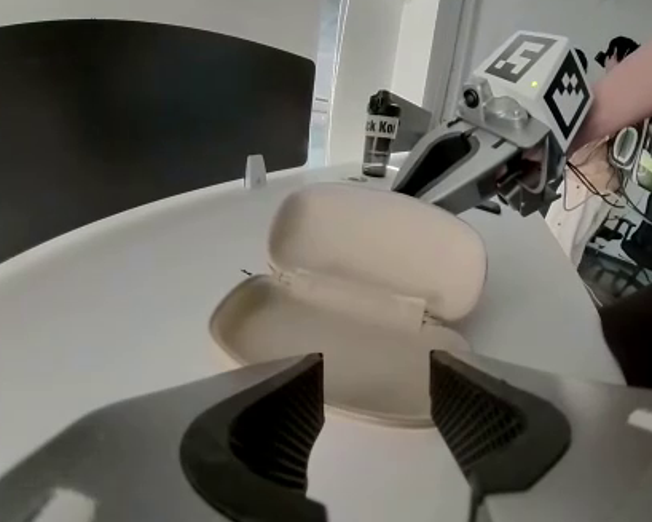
In this picture, how far from the camera is the lid at (381, 256) (millimeters)? A rough figure will do. Digits only. -> 195
From the camera's point of view, which is nearer: point (282, 181) or point (176, 171)? -> point (176, 171)
Straight-line distance, point (176, 171) to the lid at (381, 256) (millimeters)? A rough figure will do. Digits only. -> 325
Compute the norm of the vector from point (378, 120) to point (348, 160). (in millimeters) A rough figure will do. Digits only. -> 638
